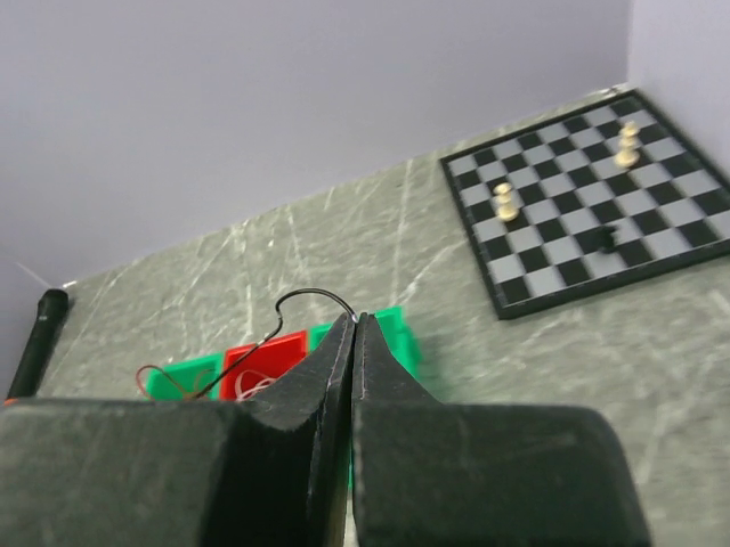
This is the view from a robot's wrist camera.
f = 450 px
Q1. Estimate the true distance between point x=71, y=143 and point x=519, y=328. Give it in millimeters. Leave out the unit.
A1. 738

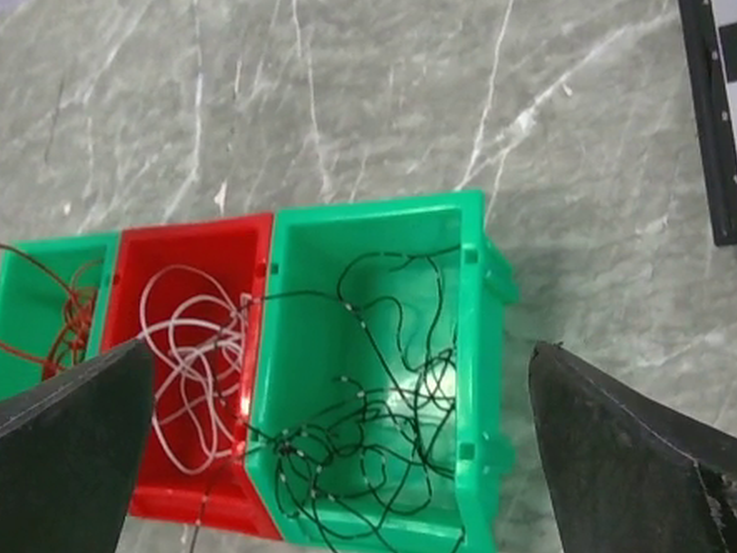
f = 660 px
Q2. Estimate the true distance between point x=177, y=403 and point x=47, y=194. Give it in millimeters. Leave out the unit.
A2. 286

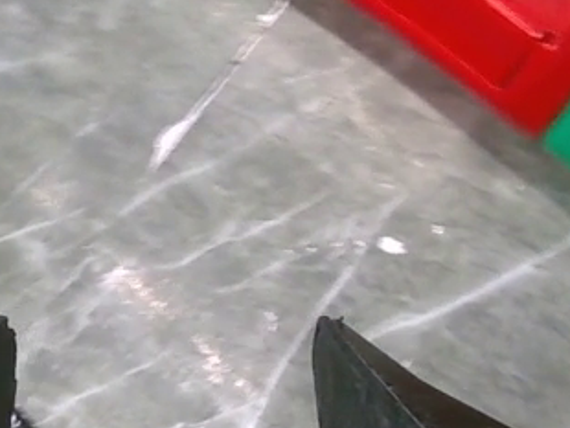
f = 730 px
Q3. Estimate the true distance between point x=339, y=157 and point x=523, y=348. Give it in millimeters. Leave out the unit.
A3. 84

